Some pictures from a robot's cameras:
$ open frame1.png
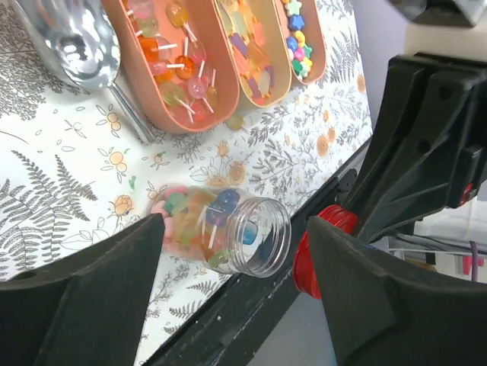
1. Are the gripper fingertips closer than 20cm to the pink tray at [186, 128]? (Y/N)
Y
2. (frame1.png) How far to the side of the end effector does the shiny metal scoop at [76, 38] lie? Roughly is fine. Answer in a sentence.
Measured sideways from the fingers, the position of the shiny metal scoop at [76, 38] is 12cm left.
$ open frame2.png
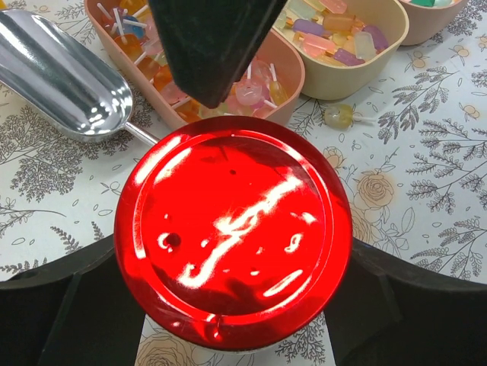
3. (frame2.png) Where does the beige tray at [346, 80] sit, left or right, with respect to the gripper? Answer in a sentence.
To reach the beige tray at [346, 80], the hand has to go right.
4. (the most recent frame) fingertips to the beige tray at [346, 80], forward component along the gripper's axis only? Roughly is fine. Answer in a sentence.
Along where the gripper points, the separation between its tips and the beige tray at [346, 80] is 12cm.
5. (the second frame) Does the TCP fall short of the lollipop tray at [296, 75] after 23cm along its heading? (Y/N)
N
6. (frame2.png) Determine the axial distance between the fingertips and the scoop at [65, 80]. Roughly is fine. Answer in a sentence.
The remaining forward travel before the fingers are even with the scoop at [65, 80] is 11cm.
